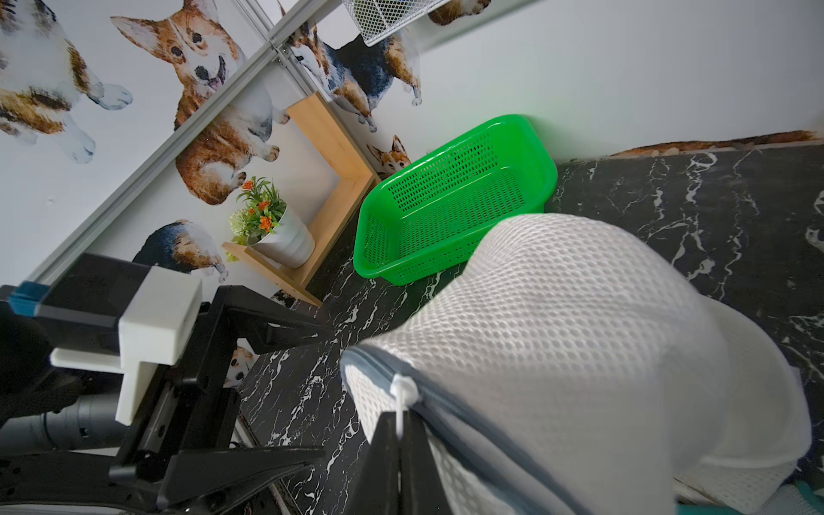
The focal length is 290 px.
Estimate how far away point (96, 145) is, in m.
0.55
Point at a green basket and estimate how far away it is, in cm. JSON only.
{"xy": [487, 177], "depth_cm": 63.9}
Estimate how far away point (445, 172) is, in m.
0.65
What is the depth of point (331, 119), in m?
0.69
